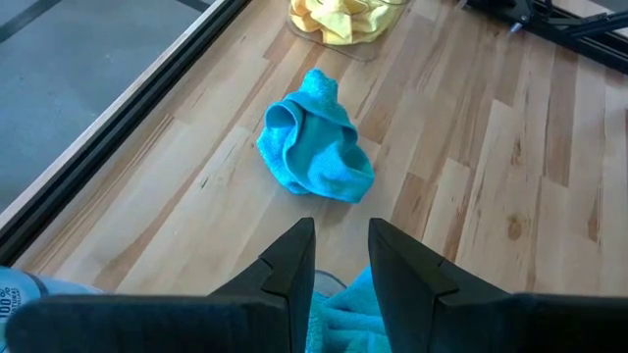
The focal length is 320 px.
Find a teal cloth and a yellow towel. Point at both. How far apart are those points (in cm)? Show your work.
Teal cloth: at (315, 158), depth ≈ 33.8 cm
Yellow towel: at (351, 21), depth ≈ 43.9 cm
Gap in the image plane ≈ 20.4 cm
Depth gap = 43.9 − 33.8 = 10.1 cm
Distance = √(gap in the image plane² + depth gap²) = √(20.4² + 10.1²) = 22.8 cm
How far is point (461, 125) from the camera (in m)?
0.462
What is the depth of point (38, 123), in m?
1.262
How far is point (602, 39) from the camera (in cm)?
57.4
